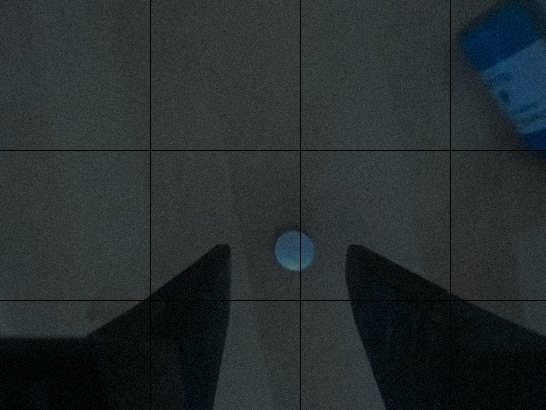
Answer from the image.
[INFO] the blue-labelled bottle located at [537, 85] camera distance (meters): 0.172
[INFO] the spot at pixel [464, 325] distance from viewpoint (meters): 0.064
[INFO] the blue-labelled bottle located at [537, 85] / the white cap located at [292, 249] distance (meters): 0.131
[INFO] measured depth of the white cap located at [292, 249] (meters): 0.169
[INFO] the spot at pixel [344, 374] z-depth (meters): 0.205
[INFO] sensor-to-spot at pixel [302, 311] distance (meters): 0.203
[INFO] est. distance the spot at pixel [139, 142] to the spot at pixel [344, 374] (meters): 0.169
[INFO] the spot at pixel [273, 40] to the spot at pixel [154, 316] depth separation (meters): 0.132
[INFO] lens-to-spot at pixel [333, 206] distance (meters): 0.202
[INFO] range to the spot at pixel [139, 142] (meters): 0.198
